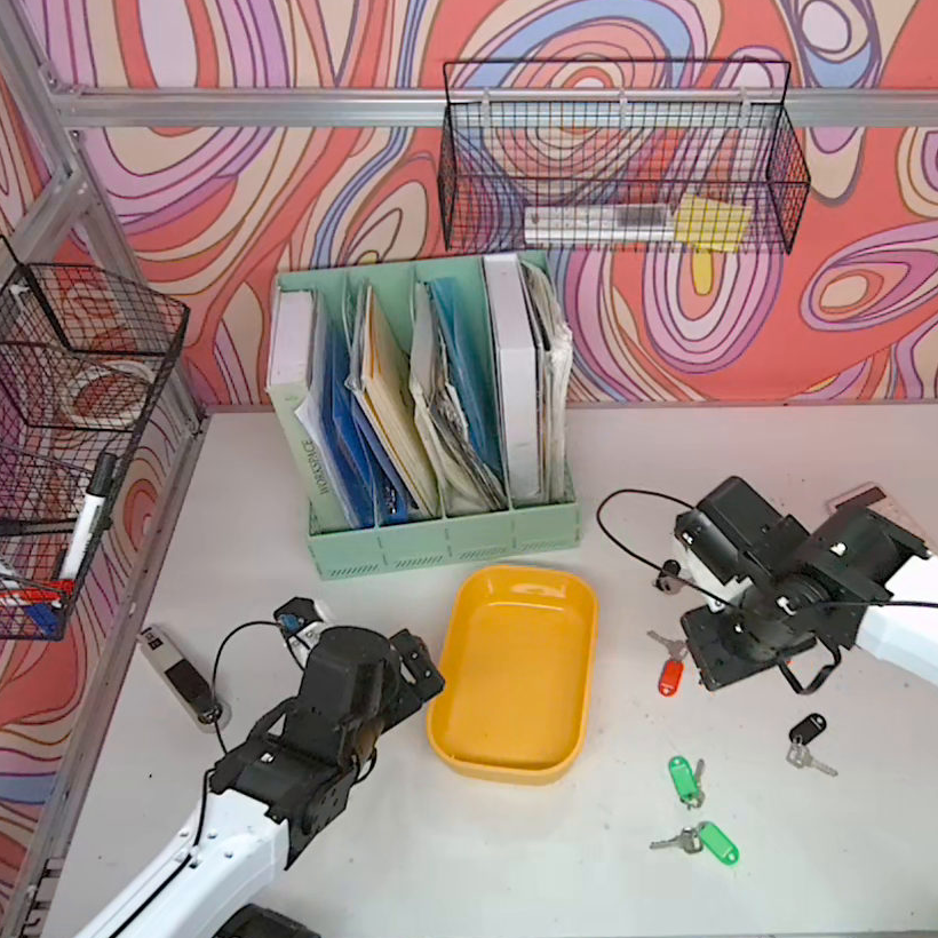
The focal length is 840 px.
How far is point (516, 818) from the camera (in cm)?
87.5
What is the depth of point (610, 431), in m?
1.248
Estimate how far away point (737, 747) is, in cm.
90.7
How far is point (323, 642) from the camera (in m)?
0.652
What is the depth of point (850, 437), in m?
1.245
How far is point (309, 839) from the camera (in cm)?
60.5
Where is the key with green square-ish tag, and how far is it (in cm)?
(707, 834), 84.7 cm
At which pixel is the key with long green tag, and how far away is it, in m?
(688, 780), 0.889 m
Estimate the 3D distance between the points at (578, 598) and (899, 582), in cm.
47.6
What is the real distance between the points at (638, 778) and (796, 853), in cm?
17.1
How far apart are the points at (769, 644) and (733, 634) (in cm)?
3.6
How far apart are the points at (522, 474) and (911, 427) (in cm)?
60.8
